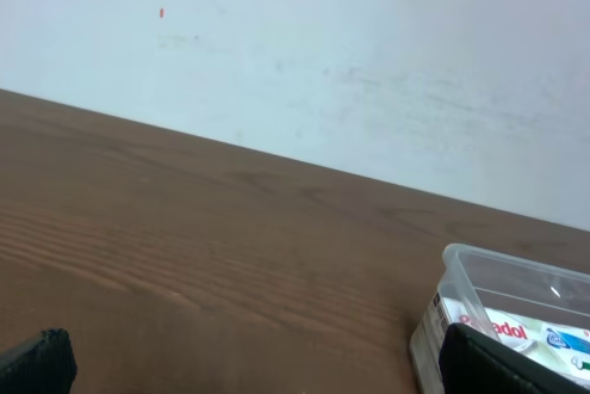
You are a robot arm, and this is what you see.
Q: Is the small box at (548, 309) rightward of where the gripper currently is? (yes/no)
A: yes
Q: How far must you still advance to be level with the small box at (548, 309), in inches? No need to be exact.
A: ~7in
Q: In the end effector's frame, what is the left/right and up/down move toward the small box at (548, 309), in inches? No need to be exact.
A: 9in right / 5in down
